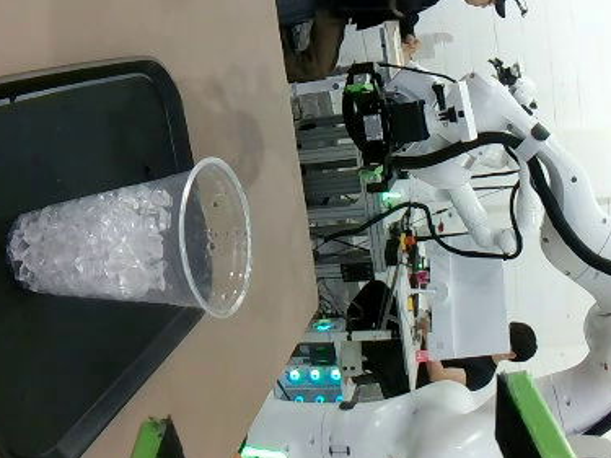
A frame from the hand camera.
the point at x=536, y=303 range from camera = 4.17 meters.
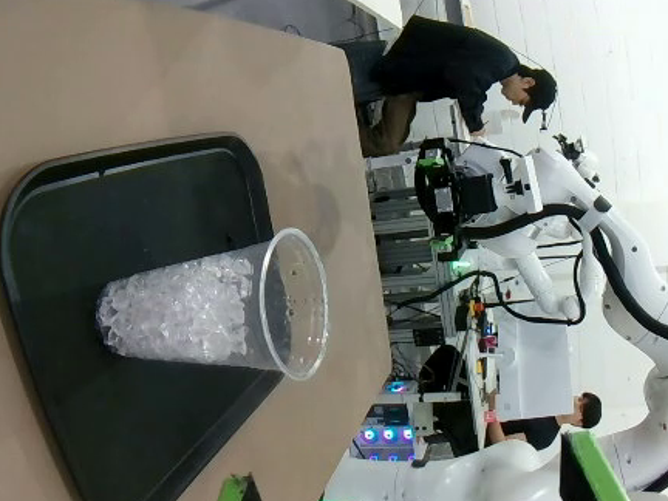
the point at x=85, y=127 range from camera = 0.38 meters.
